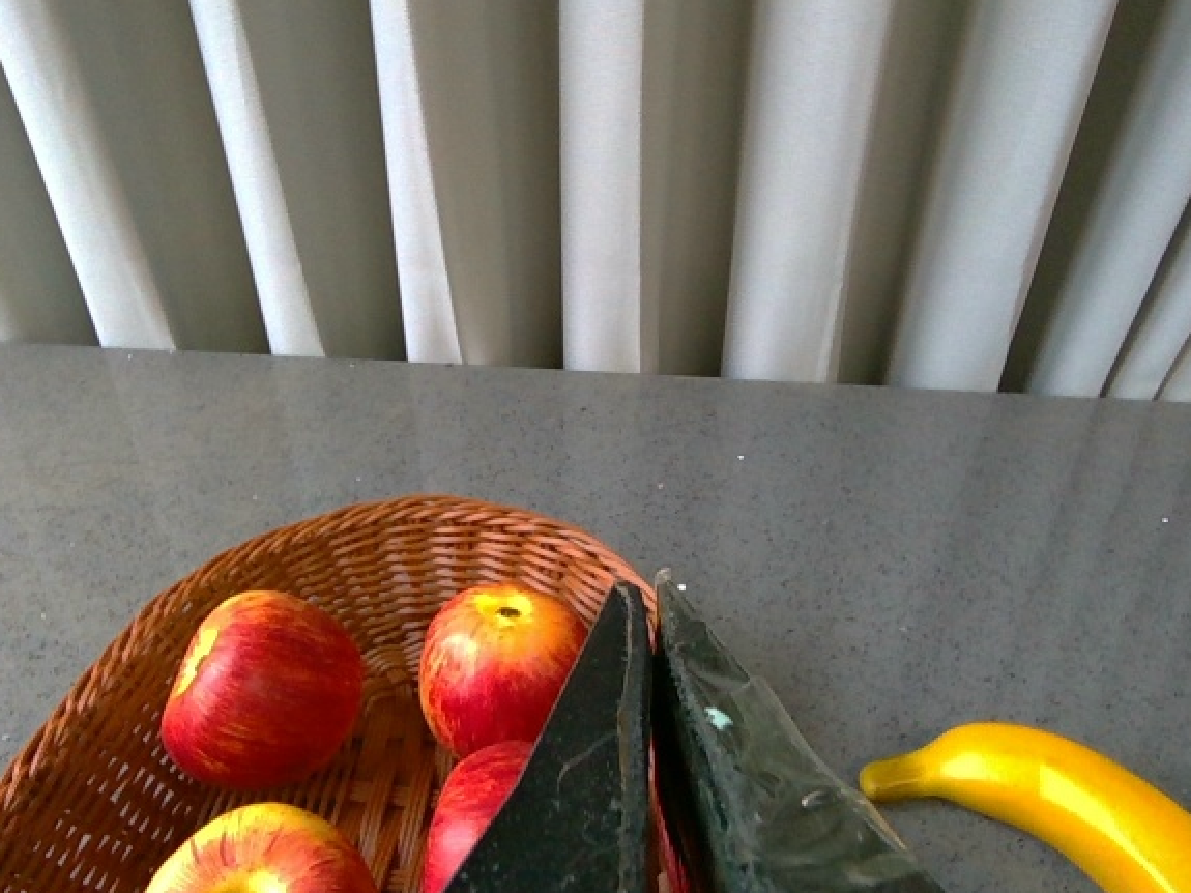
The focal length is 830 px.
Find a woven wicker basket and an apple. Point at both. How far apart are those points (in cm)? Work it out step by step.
Woven wicker basket: at (67, 838), depth ≈ 28.5 cm
Apple: at (262, 707), depth ≈ 29.1 cm
Offset in the image plane ≈ 7.9 cm
Depth offset = 29.1 - 28.5 = 0.6 cm
Straight-line distance = sqrt(offset in the image plane^2 + depth offset^2) = sqrt(7.9^2 + 0.6^2) = 7.9 cm
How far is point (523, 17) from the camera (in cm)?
56.1
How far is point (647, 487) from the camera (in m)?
0.540
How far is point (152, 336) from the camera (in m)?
0.711
